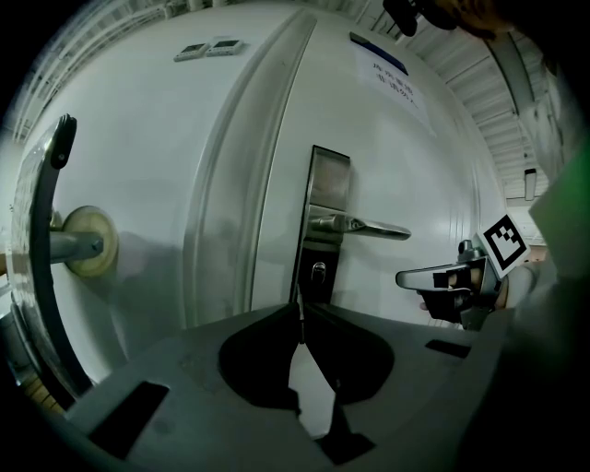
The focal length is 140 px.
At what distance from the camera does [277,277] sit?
197 mm

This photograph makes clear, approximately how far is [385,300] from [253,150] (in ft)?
1.229

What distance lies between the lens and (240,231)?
0.625 feet

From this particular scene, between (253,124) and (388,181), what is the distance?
0.269m

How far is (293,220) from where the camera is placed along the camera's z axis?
200 millimetres

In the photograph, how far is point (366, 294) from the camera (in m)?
0.238

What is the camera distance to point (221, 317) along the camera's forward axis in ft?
0.611

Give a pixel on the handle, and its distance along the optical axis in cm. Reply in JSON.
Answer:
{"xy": [364, 227], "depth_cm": 15.1}

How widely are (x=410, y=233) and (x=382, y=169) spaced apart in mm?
143

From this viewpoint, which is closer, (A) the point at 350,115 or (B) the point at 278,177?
(B) the point at 278,177

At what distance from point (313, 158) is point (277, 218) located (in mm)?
109

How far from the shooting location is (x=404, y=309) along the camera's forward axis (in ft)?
0.884

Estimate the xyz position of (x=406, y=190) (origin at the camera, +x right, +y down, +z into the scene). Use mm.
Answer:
(239, -97, 255)

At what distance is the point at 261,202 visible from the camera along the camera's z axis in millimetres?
193

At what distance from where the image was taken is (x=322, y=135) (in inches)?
8.16

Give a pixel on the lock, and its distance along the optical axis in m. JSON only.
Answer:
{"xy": [318, 271], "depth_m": 0.201}

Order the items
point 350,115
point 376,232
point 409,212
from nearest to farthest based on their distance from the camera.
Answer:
point 376,232
point 350,115
point 409,212

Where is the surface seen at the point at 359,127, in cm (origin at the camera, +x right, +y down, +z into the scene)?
(12.4, -21.3, 22.4)

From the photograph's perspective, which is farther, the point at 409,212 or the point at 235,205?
the point at 409,212

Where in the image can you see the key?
(301, 323)
